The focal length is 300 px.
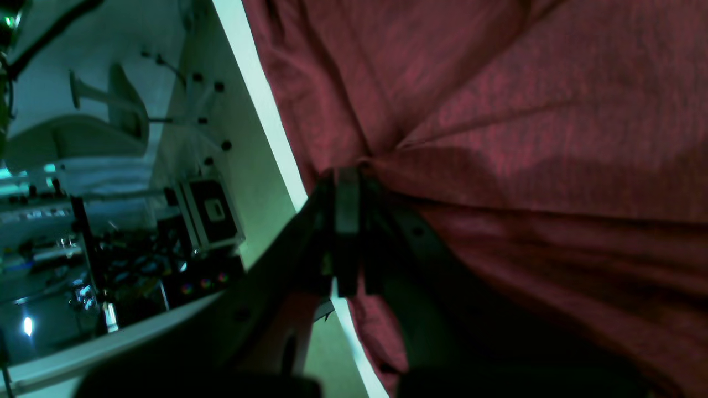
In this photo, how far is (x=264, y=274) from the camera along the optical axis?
69mm

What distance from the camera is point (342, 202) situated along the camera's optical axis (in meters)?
0.095

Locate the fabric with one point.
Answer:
(525, 111)

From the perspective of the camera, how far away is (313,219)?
89 millimetres

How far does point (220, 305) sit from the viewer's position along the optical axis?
6.2 cm

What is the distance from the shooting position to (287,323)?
0.224ft

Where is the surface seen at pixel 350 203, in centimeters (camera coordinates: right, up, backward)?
(-0.1, -0.1, -9.5)

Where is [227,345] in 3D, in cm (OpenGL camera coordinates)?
(-2.2, -2.6, -5.3)

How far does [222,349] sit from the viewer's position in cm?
5.2

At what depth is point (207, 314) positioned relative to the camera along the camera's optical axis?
0.060m

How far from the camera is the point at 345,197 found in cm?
9.6
